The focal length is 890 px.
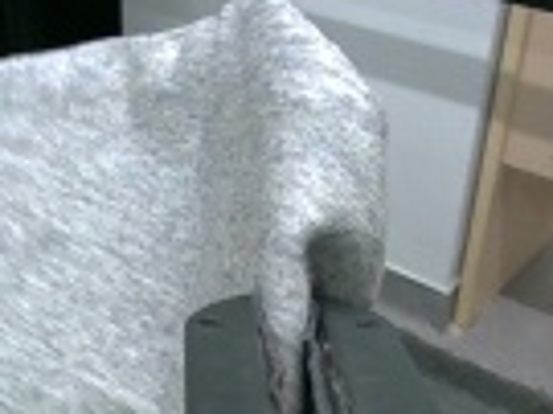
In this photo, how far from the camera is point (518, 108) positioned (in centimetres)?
136.1

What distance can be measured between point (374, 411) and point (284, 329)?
0.030 m

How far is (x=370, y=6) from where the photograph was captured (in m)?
1.401

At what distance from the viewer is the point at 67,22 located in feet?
4.805

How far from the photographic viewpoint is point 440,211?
4.840 ft

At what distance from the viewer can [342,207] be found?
123mm

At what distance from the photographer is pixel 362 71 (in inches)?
57.41

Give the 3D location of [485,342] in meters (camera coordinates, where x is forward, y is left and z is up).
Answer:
(1.516, -0.350, -0.231)

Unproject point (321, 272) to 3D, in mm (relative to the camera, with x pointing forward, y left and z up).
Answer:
(125, -6, -9)

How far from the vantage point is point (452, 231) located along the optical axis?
4.847 ft

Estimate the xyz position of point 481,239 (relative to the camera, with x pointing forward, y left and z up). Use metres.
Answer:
(1.470, -0.328, -0.057)

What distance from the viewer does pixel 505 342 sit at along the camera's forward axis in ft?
4.978

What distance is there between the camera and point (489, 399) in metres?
1.390
